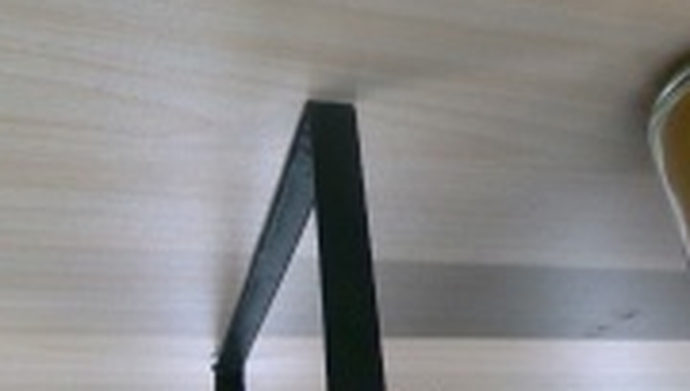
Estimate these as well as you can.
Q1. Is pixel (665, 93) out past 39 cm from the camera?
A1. No.

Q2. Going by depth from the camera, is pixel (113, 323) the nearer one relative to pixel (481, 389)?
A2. Yes.

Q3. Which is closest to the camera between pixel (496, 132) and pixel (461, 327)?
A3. Pixel (496, 132).

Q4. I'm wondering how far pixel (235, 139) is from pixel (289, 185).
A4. 2.8 cm.

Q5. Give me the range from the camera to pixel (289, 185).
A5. 28.4 cm.

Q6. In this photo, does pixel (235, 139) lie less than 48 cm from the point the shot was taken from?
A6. Yes.

